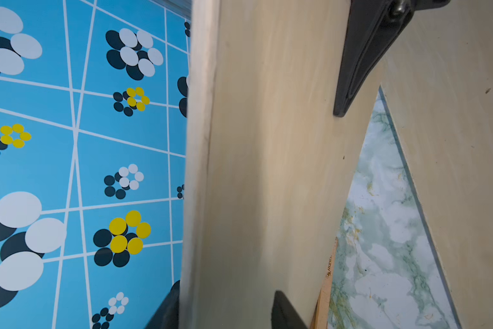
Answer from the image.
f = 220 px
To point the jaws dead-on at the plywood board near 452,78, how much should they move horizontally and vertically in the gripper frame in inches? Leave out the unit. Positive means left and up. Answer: (-11.8, +2.9)
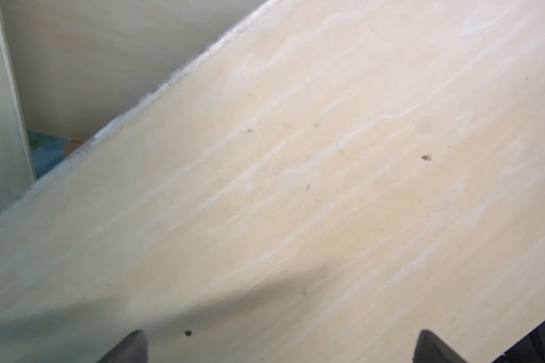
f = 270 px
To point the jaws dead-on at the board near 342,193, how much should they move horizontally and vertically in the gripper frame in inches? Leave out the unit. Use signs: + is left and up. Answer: (-1.3, +1.1)
